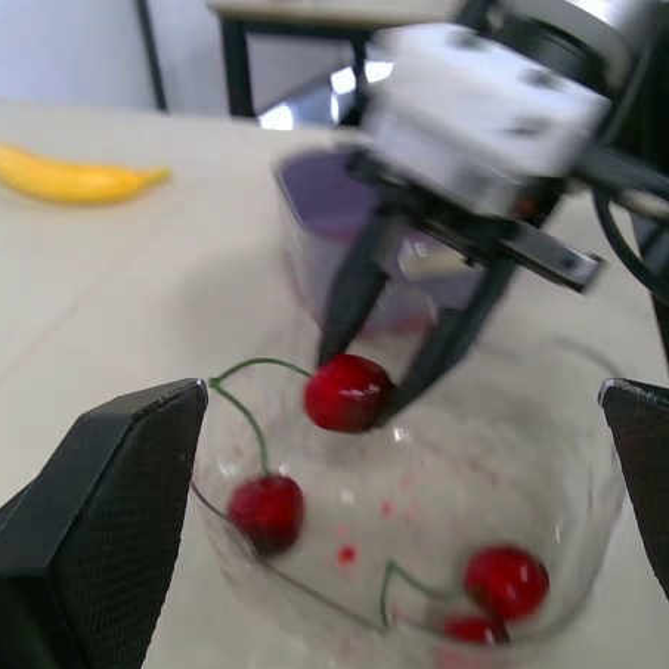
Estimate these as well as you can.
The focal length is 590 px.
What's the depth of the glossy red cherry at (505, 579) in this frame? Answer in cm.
It's 22.9 centimetres away.
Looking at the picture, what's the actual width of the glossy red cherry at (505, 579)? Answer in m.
0.032 metres
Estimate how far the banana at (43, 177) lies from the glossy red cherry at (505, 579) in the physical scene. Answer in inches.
Just about 19.8 inches.
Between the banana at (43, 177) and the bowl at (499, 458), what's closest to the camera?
The bowl, it seems.
